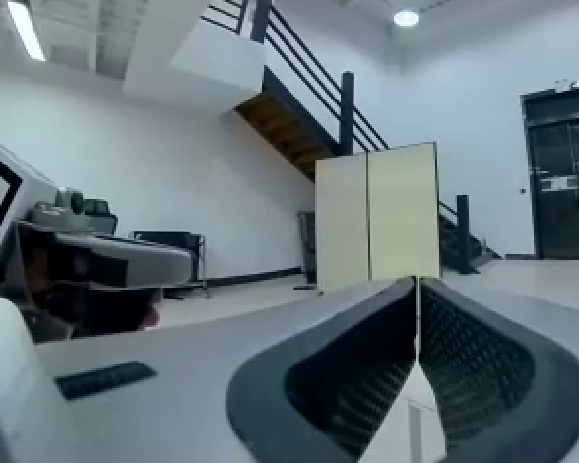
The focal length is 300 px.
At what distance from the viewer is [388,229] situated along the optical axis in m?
3.12

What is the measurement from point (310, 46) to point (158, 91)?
302.2 cm

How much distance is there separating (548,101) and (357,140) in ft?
12.28

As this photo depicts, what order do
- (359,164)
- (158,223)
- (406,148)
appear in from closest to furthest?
(406,148) → (359,164) → (158,223)

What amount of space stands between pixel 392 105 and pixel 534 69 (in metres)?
3.41

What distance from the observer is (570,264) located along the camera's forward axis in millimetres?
3537

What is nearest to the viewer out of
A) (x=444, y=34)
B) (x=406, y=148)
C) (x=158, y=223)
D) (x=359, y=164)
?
(x=406, y=148)

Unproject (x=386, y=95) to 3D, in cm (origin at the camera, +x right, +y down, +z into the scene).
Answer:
(211.6, -312.4, 619.4)

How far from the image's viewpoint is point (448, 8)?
4.79 meters

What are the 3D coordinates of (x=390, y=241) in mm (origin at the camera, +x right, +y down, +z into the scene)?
(1043, 138, 3117)

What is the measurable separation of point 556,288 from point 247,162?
4.78 m

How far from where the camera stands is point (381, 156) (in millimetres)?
3100

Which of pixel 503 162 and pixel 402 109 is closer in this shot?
pixel 503 162

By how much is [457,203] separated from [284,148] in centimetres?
301.4

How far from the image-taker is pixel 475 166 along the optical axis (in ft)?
16.42

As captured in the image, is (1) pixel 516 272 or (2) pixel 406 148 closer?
(2) pixel 406 148

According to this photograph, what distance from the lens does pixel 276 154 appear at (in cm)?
513.8

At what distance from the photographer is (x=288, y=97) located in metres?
3.84

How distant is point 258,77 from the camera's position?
337.4 centimetres

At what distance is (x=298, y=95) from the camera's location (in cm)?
498.1

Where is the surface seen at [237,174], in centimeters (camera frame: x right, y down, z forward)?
(-81.7, -84.1, 480.9)

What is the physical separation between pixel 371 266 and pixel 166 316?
2255 mm

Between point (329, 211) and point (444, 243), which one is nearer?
point (329, 211)
